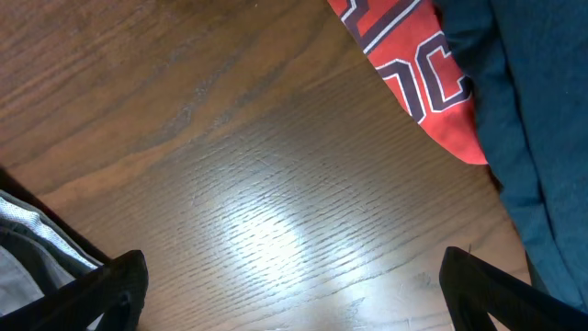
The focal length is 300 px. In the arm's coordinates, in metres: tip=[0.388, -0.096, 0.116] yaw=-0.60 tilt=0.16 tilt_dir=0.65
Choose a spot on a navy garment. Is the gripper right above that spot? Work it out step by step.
Navy garment: pixel (517, 39)
Spot straight below the gripper: (283, 164)
Gap right in the image ≈ 0.124 m
Gap up in the image ≈ 0.080 m
Image right, in the arm's axes = (cos(yaw), sin(yaw)) = (cos(-0.60), sin(-0.60)) = (0.825, -0.565)
Image up, in the arm's axes = (-sin(yaw), cos(yaw)) = (0.565, 0.825)
Move = gap right × image right + gap up × image up = 0.124 × (0.825, -0.565) + 0.080 × (0.565, 0.825) = (0.147, -0.004) m
Goal = tip + move = (0.388, -0.096) + (0.147, -0.004) = (0.535, -0.100) m
Distance to move = √(0.147² + (-0.004)²) = 0.147 m
Lined up (within 0.02 m)? 0.147 ≥ 0.02, so no
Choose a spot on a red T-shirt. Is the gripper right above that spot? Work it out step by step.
Red T-shirt: pixel (392, 26)
Spot straight below the gripper: (283, 164)
Gap right in the image ≈ 0.066 m
Gap up in the image ≈ 0.090 m
Image right, in the arm's axes = (cos(yaw), sin(yaw)) = (cos(-0.60), sin(-0.60)) = (0.825, -0.565)
Image up, in the arm's axes = (-sin(yaw), cos(yaw)) = (0.565, 0.825)
Move = gap right × image right + gap up × image up = 0.066 × (0.825, -0.565) + 0.090 × (0.565, 0.825) = (0.105, 0.037) m
Goal = tip + move = (0.388, -0.096) + (0.105, 0.037) = (0.493, -0.059) m
Distance to move = √(0.105² + 0.037²) = 0.111 m
Lined up (within 0.02 m)? 0.111 ≥ 0.02, so no
